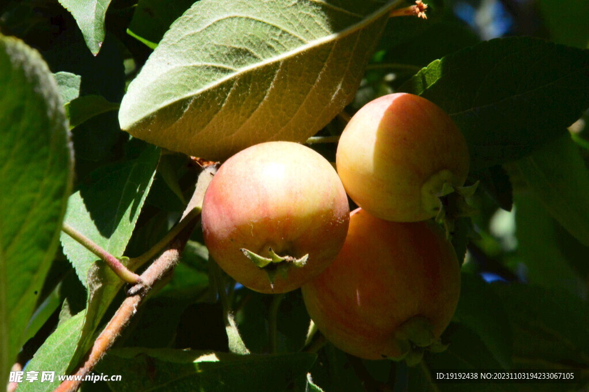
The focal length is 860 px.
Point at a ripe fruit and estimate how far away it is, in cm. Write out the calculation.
Pixel: (386, 289)
Edge pixels: (323, 334), (449, 244)
Apparent size = √((449 - 323)² + (334 - 244)²) = 155 px
Actual size ≈ 4.1 cm
Depth = focal length × actual size / apparent size = 860 × 4.1 / 155 = 22.7 cm
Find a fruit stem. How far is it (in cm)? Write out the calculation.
Pixel: (102, 255)
Edge pixels: (63, 225), (138, 282)
Apparent size = √((138 - 63)² + (282 - 225)²) = 94 px
Actual size ≈ 2.4 cm
Depth = focal length × actual size / apparent size = 860 × 2.4 / 94 = 22.0 cm
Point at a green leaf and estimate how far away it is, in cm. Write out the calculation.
Pixel: (108, 208)
Edge pixels: (72, 263), (149, 145)
Apparent size = √((149 - 72)² + (263 - 145)²) = 141 px
Actual size ≈ 4.0 cm
Depth = focal length × actual size / apparent size = 860 × 4.0 / 141 = 24.4 cm
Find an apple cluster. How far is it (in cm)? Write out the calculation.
Pixel: (341, 248)
Edge pixels: (204, 201), (451, 246)
Apparent size = √((451 - 204)² + (246 - 201)²) = 251 px
Actual size ≈ 6.4 cm
Depth = focal length × actual size / apparent size = 860 × 6.4 / 251 = 21.9 cm
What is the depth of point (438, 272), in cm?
22.8
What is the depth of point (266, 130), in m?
0.23
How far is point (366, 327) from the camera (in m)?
0.23
